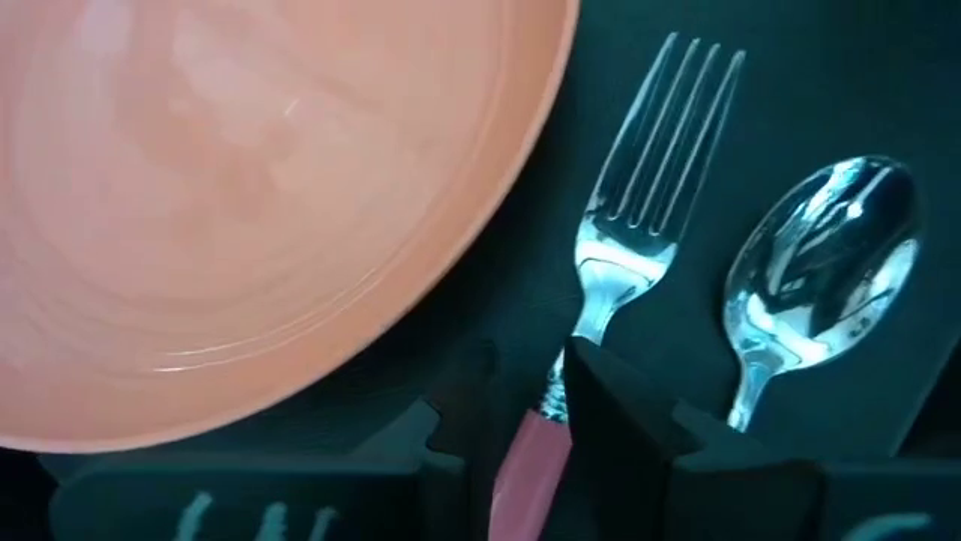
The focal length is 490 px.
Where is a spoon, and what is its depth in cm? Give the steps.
Pixel: (819, 278)
Opposite edges: (736, 353), (911, 178)
Span in pixels = √((911 - 736)² + (353 - 178)²) = 247 px
Actual span ≈ 6.4 cm
Depth = focal length × actual span / span in pixels = 490 × 6.4 / 247 = 12.7 cm
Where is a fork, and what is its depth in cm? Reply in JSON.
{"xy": [637, 181], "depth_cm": 13.9}
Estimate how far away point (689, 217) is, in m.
0.13
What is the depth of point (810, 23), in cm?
13.9
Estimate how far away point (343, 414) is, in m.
0.14
